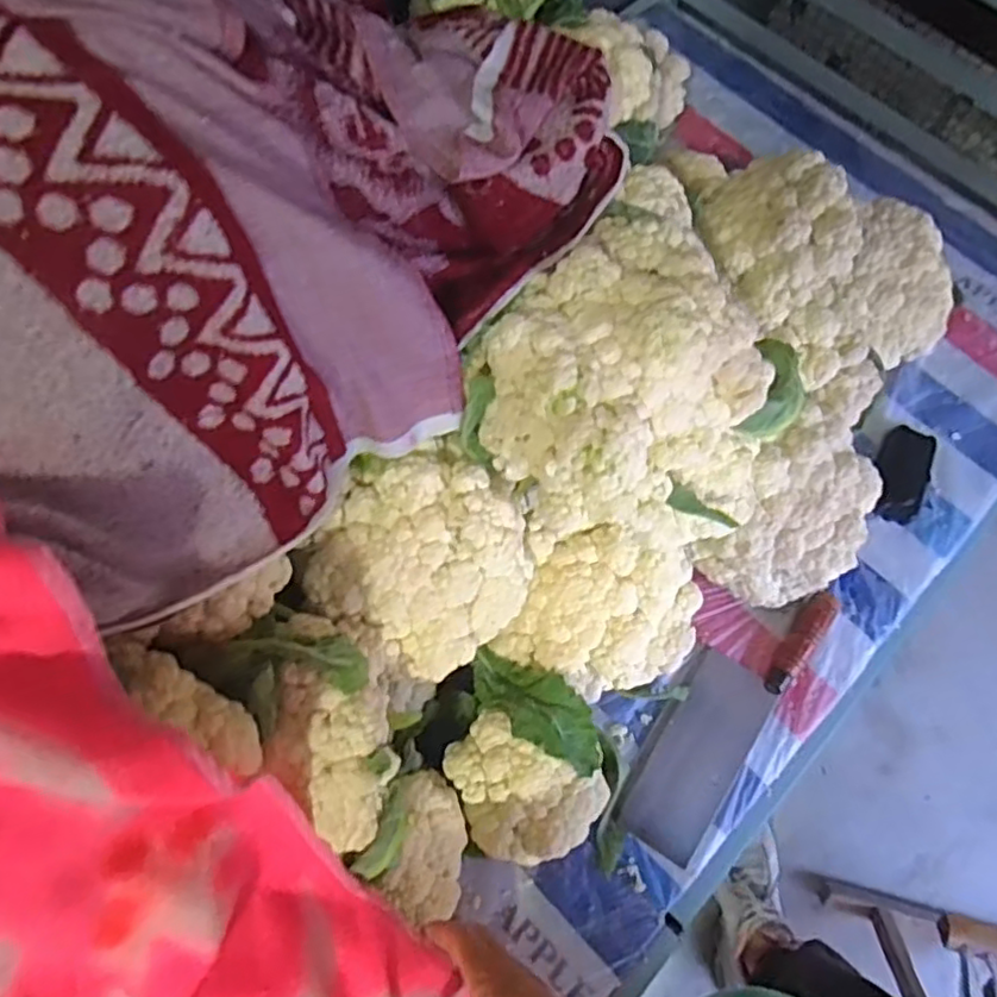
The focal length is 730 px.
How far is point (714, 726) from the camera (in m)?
0.67
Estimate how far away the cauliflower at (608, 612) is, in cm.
64.8
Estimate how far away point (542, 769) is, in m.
0.58
